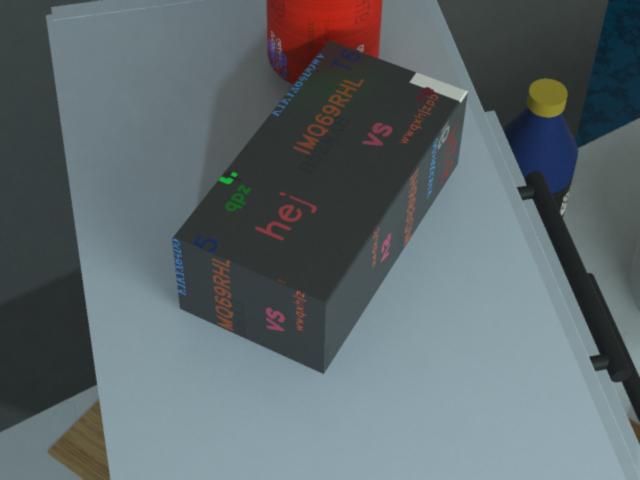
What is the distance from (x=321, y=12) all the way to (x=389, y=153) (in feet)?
0.307

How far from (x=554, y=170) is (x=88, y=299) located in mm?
541

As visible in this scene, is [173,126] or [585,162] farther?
[585,162]

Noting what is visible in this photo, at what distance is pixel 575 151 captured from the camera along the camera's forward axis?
1.066 metres

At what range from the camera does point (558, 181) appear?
106.2 centimetres

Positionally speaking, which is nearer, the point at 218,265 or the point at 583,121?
the point at 218,265

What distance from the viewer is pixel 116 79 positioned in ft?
2.294

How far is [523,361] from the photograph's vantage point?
0.588 metres

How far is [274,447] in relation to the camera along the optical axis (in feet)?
1.831

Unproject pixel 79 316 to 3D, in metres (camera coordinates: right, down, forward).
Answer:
(-0.269, 0.085, 1.464)

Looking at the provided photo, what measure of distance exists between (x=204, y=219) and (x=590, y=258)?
2.256 feet

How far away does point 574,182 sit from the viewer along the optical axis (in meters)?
1.249

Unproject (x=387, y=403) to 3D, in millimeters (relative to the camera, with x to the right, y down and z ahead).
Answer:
(30, 71, 573)

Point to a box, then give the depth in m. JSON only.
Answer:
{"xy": [320, 204], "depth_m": 0.576}

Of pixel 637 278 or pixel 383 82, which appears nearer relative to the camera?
pixel 383 82

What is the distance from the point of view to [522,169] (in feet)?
3.458

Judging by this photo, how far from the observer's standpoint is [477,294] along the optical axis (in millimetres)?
611

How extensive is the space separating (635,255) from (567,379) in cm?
60.2
